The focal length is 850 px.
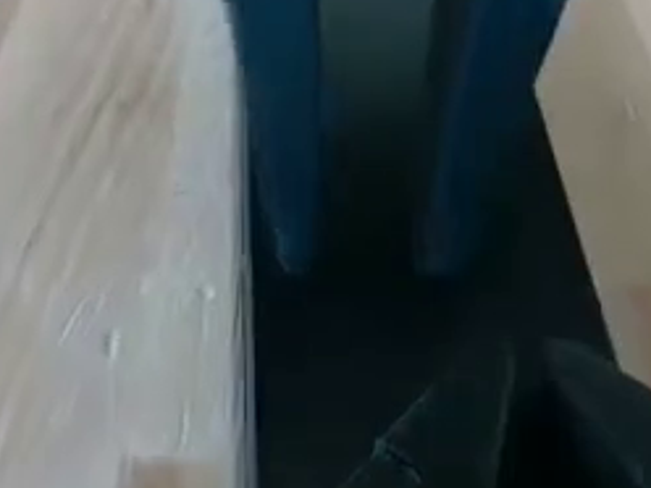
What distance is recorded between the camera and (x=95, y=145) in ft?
0.657

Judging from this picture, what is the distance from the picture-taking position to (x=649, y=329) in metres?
0.185

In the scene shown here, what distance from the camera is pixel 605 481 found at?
7.1 centimetres

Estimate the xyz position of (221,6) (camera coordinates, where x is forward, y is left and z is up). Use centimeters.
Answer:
(23.8, 2.8, 6.5)

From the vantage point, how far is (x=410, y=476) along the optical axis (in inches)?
2.67

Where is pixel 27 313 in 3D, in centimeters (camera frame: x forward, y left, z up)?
(17.1, 5.6, -1.3)

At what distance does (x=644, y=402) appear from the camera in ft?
0.264

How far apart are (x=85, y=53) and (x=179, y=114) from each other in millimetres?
30

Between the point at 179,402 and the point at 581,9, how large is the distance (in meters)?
0.180

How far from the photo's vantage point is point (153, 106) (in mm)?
211

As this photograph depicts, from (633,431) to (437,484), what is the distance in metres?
0.020

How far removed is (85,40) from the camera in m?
0.222

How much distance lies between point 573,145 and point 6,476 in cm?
15.3

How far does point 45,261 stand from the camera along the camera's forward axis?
0.587 feet

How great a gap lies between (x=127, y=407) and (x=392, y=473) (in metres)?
0.102

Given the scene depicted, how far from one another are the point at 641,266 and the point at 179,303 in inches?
4.21

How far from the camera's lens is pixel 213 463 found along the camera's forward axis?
15.6cm

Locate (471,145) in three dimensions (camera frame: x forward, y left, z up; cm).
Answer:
(10.8, -1.9, 1.3)
